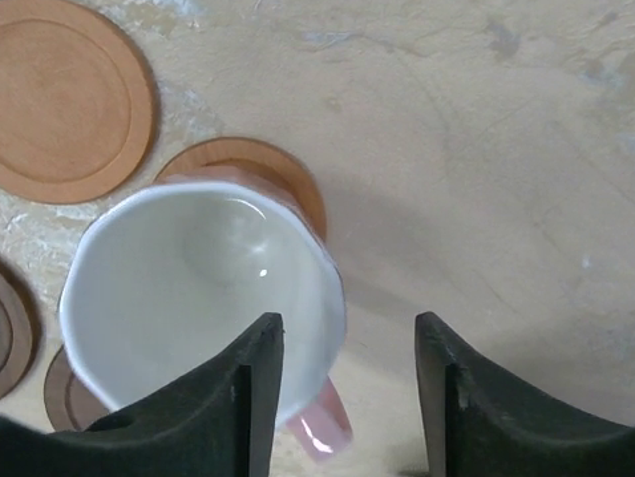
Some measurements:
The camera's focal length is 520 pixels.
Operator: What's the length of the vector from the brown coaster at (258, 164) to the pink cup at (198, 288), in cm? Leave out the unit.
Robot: 6.8
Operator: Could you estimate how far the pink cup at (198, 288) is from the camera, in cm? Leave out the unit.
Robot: 25.6
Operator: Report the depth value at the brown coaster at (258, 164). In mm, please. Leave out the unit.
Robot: 262
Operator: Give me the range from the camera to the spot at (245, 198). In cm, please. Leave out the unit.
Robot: 14.9
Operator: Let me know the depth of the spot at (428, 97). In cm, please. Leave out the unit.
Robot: 26.8
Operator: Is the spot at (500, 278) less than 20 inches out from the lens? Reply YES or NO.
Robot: YES
